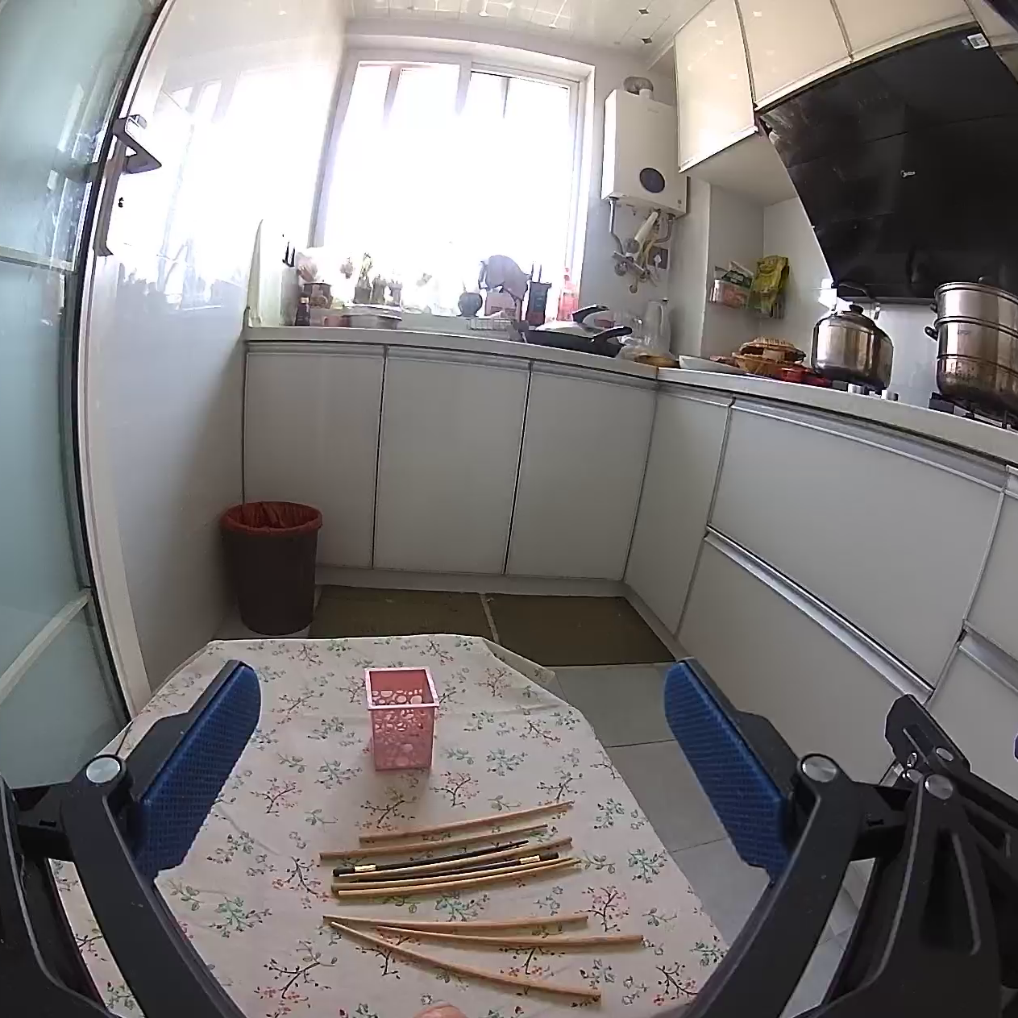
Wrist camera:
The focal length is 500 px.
1. How much jaw opening does the pink perforated holder require?
~7.0 centimeters
2. I want to know how far the pink perforated holder is from the camera.
~58.0 centimeters
3. distance camera the floral cloth at <247, 893>
~33.5 centimeters
4. What distance is the bamboo chopstick at <561, 805> from the camera at?
~49.8 centimeters
